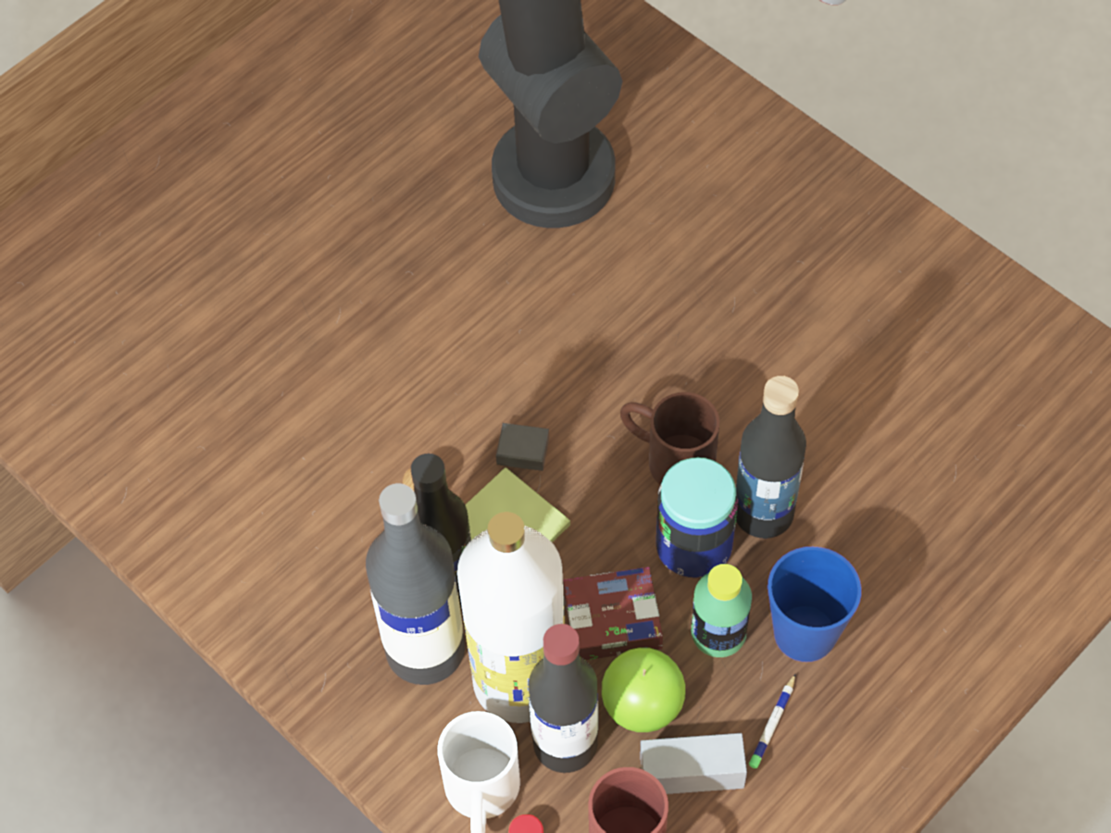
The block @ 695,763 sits 1.8 metres from the camera.
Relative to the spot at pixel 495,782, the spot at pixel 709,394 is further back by 0.3 metres.
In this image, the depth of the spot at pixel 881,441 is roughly 2.0 metres.
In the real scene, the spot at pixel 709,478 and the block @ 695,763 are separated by 0.3 metres, point to point.
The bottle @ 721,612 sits 1.9 metres from the camera.
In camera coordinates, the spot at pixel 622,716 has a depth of 1.9 metres.
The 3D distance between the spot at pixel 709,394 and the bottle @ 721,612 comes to 0.3 metres.
